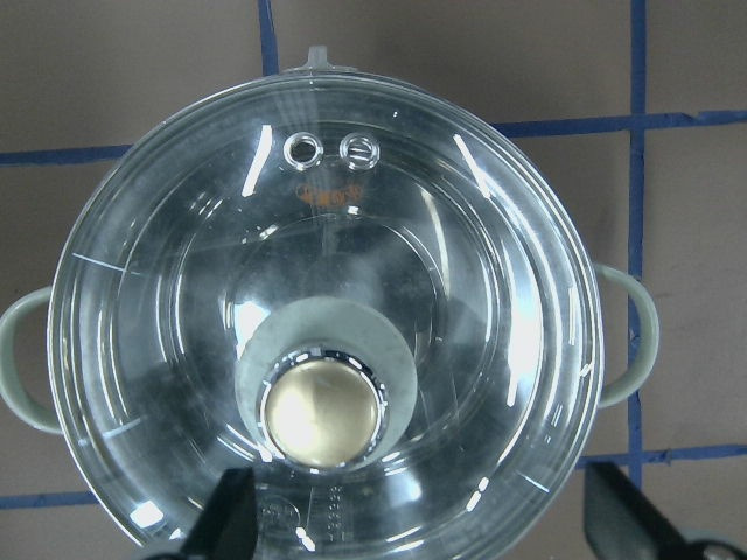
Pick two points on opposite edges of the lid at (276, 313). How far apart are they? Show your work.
Physical size ≈ 23.8 cm
Opposite edges: (50, 312), (598, 315)
Apparent size = √((598 - 50)² + (315 - 312)²) = 548 px
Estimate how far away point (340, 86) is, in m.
0.23
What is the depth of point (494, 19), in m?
0.35
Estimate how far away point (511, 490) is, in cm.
25.7
